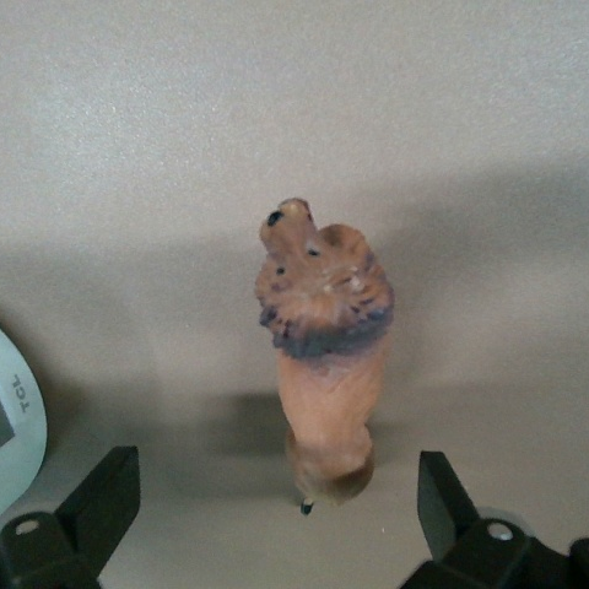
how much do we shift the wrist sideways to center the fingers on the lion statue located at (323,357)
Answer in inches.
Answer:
0.5 inches to the right.
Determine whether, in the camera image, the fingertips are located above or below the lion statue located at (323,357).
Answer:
Below.
